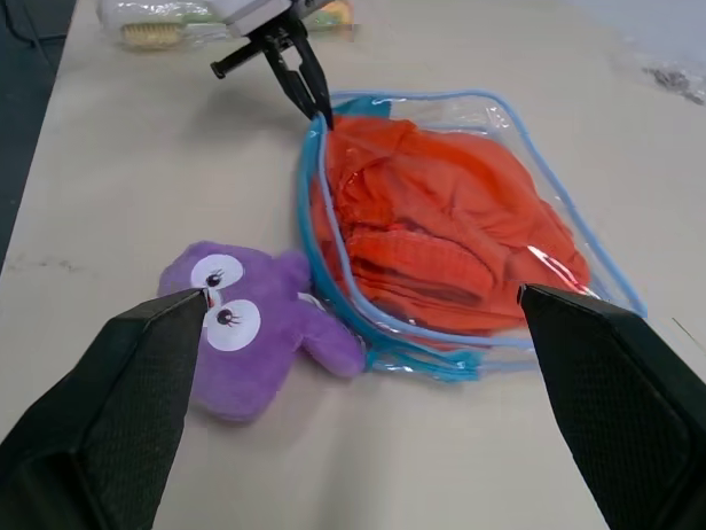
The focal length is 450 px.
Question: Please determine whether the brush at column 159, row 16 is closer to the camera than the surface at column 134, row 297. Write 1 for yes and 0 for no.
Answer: 0

